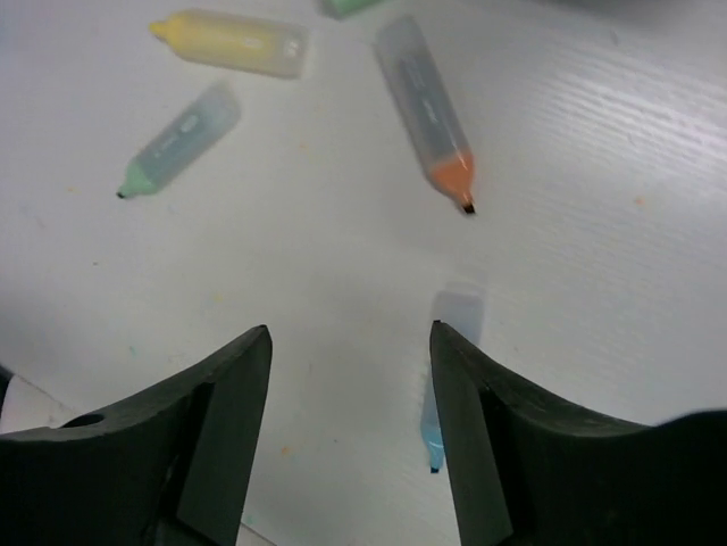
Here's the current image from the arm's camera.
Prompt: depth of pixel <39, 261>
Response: 334 millimeters

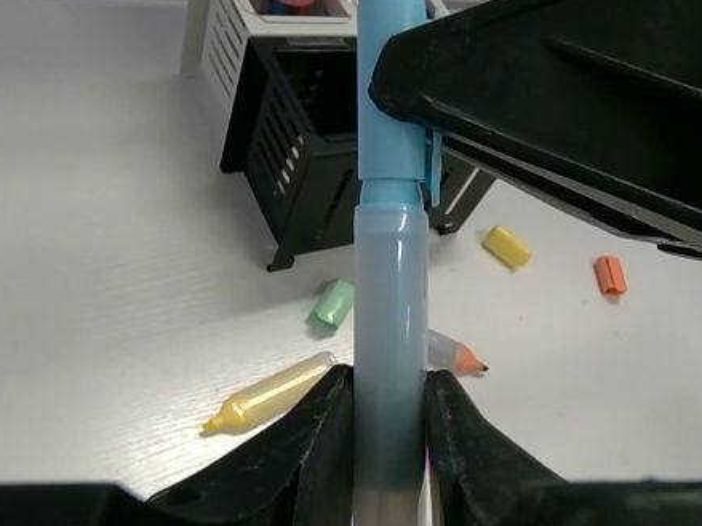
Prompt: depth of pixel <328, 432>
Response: 103 millimeters

